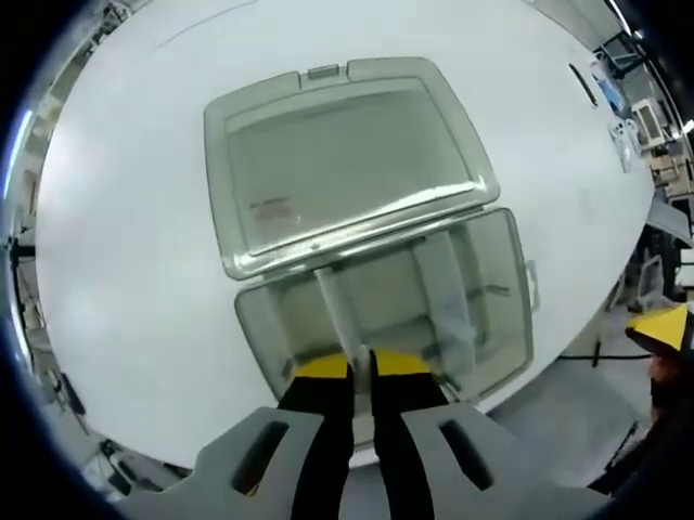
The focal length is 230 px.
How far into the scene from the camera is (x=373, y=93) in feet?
0.444

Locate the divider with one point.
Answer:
(338, 314)

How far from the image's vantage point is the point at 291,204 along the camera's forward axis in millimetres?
122

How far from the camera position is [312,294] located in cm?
14.9

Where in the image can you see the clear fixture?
[493,284]

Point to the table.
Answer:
(130,271)

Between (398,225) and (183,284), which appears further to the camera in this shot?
(183,284)

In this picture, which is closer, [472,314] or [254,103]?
[254,103]

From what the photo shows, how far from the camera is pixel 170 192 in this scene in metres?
0.138

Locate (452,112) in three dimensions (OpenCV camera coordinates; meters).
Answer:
(0.066, -0.096, 0.127)

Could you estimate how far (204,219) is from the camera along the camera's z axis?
142 millimetres

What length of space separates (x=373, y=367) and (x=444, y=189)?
109 mm

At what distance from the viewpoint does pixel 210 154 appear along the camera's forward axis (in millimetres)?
106

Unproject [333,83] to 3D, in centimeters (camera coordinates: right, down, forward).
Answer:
(-1.5, -11.2, 12.3)

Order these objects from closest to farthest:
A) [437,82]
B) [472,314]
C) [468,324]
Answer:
[468,324], [437,82], [472,314]

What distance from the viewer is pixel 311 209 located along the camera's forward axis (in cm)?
12.4

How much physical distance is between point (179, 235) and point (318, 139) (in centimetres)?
12.7

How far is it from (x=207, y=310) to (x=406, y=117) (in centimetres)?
19.9

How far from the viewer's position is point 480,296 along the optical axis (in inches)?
6.32

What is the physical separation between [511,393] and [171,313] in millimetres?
330
